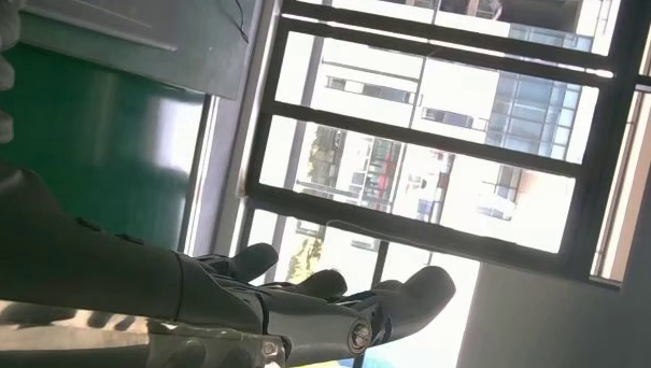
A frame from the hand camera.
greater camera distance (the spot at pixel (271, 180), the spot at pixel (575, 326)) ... spot at pixel (271, 180)
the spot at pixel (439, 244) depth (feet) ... 9.1
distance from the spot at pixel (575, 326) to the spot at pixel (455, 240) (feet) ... 2.5
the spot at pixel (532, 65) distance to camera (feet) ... 8.6
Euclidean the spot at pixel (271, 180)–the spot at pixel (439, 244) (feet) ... 3.8
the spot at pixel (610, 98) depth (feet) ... 8.0
